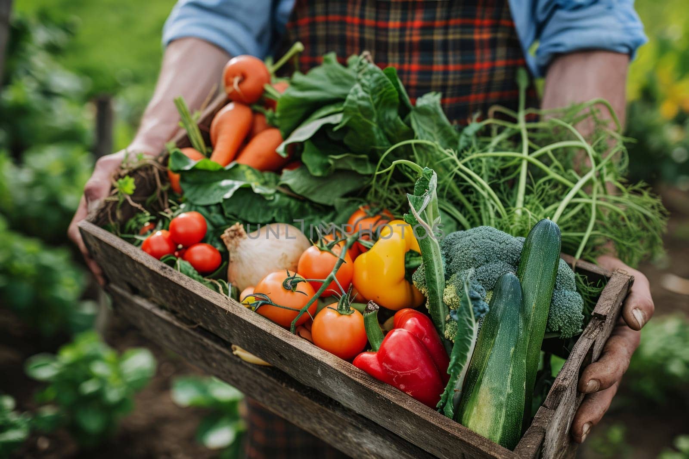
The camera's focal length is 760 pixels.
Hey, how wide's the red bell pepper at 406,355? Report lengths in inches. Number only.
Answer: 3
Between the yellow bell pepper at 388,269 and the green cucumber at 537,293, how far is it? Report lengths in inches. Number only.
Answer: 6
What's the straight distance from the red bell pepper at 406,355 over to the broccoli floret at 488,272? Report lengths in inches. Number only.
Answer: 4
